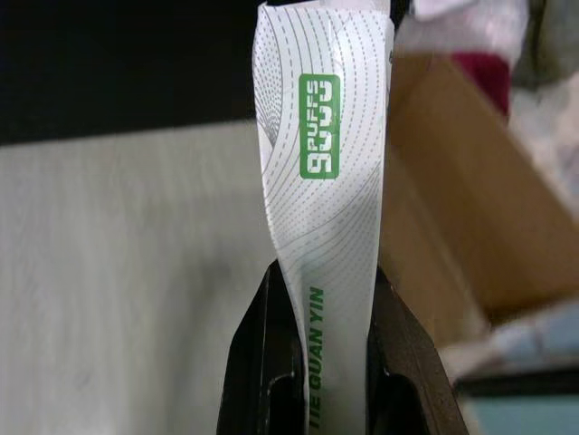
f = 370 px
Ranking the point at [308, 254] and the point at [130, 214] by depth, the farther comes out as the point at [130, 214].
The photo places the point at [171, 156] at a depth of 89.2 cm.
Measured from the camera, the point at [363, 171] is 6.5 cm away.
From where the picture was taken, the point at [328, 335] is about 6.9 cm away.
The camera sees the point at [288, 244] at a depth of 6.8 cm.
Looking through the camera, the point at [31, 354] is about 64.1 cm away.
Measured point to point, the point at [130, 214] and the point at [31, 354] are 31.0 cm apart.
